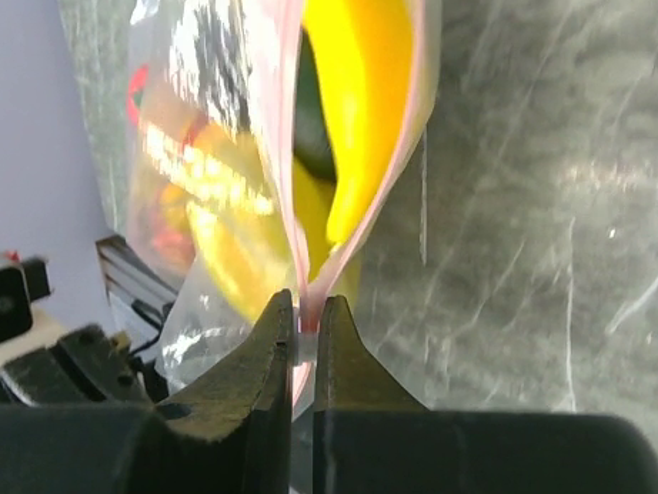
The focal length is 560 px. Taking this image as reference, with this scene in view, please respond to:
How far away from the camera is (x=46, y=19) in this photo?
24.28 inches

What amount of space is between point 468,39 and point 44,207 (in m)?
0.59

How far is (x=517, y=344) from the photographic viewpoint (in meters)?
0.27

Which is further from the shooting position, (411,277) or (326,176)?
(411,277)

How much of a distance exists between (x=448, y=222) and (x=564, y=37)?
10.0 cm

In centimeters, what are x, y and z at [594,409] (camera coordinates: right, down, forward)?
(11.6, 7.1, 24.5)

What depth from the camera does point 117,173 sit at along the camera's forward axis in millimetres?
610

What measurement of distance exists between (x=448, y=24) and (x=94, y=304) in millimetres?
644

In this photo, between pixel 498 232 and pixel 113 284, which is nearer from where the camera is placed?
pixel 498 232

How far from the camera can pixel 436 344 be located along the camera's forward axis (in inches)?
12.15

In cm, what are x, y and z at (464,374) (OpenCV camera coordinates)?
(7.2, 6.8, 29.9)

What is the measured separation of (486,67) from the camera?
0.768 feet

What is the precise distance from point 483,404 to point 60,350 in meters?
0.22

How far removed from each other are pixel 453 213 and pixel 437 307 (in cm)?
5.6

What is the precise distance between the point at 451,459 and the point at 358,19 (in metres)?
0.20

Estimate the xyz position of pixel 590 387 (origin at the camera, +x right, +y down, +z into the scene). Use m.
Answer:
(0.114, 0.061, 0.243)

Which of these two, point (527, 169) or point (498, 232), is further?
point (498, 232)

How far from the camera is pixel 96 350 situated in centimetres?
28.0

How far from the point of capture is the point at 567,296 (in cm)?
23.8

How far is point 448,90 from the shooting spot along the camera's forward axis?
0.826 feet

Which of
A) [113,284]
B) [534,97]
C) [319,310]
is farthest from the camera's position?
[113,284]

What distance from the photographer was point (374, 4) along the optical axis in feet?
0.68

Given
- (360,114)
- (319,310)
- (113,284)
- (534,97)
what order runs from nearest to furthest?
(319,310) → (360,114) → (534,97) → (113,284)
